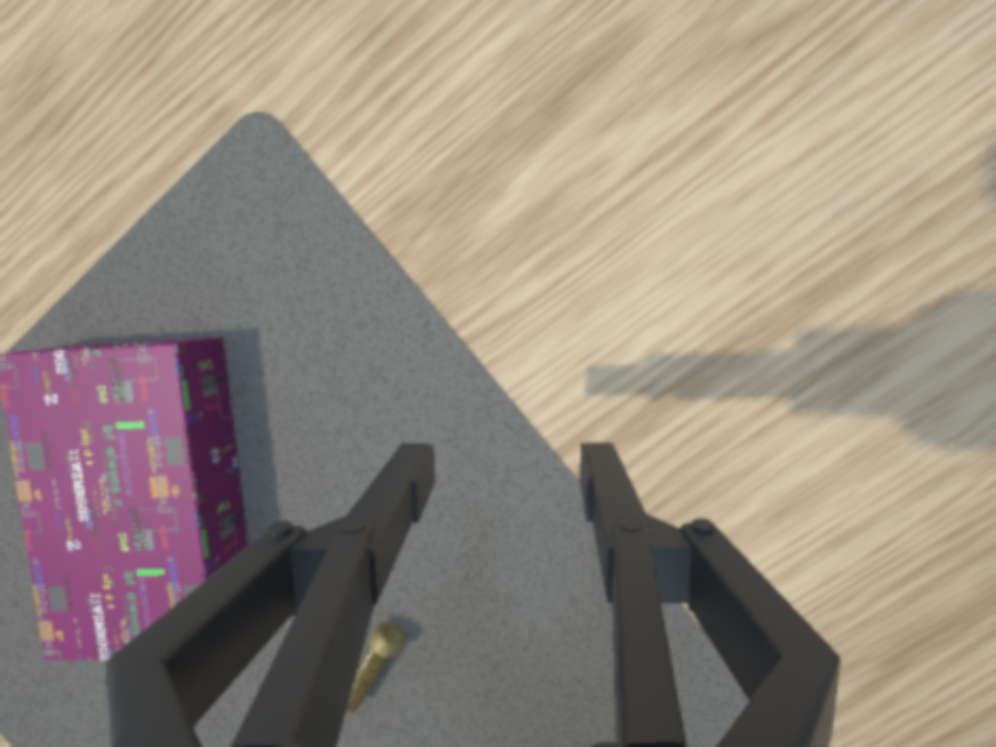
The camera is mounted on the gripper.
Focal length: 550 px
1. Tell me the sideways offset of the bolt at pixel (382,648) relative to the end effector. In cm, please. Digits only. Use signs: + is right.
-6.1
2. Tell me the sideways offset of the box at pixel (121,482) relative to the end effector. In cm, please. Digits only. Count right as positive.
-17.1
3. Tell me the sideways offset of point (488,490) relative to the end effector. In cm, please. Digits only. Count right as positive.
-1.4
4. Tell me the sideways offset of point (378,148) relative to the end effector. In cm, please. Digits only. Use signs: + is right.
-6.1
